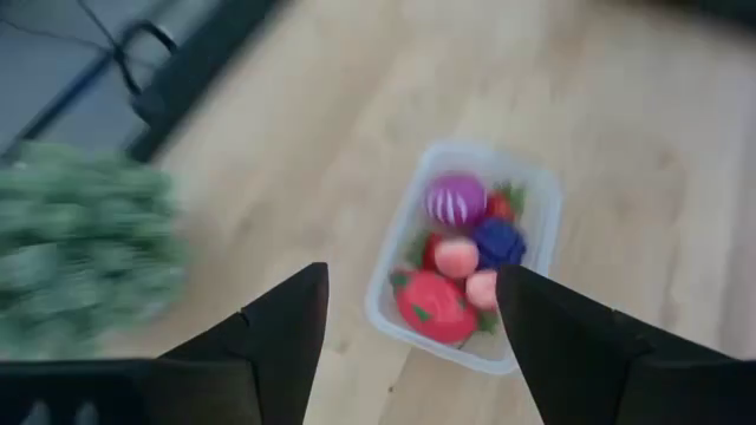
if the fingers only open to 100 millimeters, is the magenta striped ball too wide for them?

no

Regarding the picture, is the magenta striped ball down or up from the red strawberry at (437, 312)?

up

